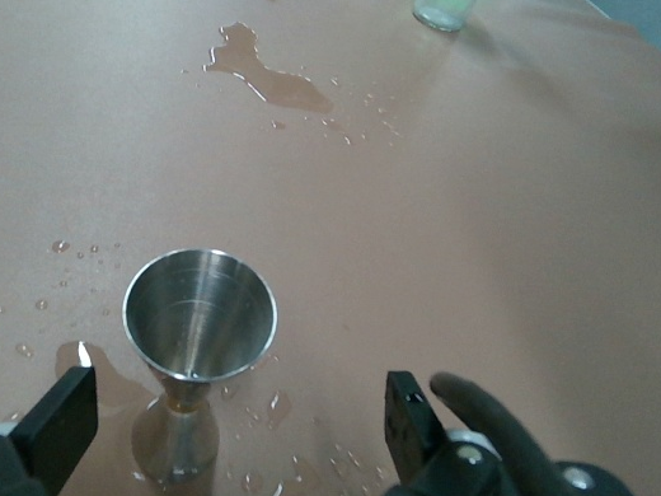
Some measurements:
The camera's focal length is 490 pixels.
[INFO] the silver cup L-R distance from jaws: left by 17mm
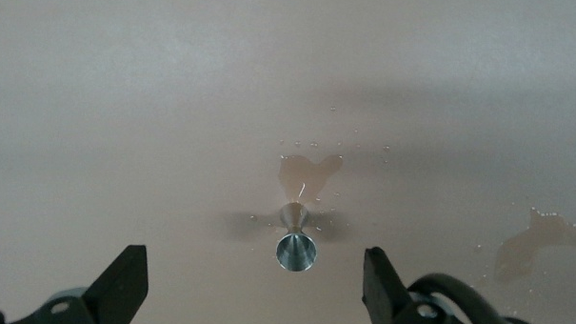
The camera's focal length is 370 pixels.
[INFO] the small cone-shaped silver metal cup at 296,249 L-R distance from jaws: right by 31mm
